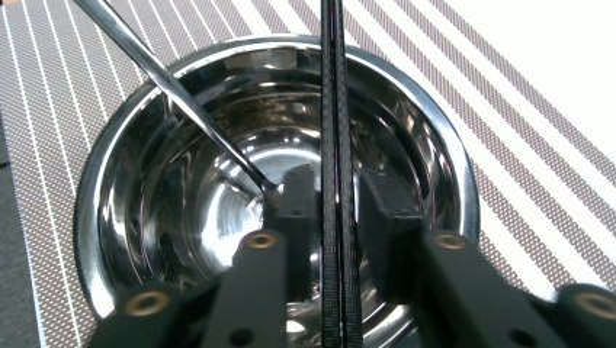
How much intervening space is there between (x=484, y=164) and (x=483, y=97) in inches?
1.81

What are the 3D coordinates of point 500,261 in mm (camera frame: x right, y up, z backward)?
(93, -42, -151)

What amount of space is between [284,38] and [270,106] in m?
0.031

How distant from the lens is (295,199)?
84mm

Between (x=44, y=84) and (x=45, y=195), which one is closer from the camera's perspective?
(x=45, y=195)

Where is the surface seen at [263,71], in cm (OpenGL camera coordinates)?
(-2.0, 4.6, -14.1)

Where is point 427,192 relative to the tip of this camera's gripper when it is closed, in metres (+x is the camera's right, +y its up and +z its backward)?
(0.037, 0.000, -0.010)

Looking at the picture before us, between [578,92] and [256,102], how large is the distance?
199mm

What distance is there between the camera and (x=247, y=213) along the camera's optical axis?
151mm

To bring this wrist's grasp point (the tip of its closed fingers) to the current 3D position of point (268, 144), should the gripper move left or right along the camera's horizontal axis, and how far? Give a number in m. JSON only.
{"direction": "left", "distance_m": 0.030}

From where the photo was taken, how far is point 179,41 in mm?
204

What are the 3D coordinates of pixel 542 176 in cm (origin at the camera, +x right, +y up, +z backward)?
(12.7, -0.1, -17.0)

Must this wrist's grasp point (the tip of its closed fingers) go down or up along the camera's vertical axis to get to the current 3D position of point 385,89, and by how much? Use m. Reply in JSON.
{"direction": "up", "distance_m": 0.043}

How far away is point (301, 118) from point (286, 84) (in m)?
0.019

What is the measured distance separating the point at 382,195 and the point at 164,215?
0.094 metres

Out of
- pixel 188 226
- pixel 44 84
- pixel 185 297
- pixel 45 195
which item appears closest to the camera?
pixel 185 297

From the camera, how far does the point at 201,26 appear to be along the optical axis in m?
0.210

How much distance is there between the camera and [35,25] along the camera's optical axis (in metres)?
0.207

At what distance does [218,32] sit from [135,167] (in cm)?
12.5

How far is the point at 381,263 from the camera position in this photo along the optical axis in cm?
7.9

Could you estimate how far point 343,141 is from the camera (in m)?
0.091

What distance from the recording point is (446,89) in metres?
0.192

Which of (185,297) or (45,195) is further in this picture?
(45,195)

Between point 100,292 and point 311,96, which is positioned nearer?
point 100,292

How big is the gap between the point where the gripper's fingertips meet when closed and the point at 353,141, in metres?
0.043

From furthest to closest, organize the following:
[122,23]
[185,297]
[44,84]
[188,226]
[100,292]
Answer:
[44,84] → [188,226] → [122,23] → [100,292] → [185,297]

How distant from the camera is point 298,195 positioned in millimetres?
86
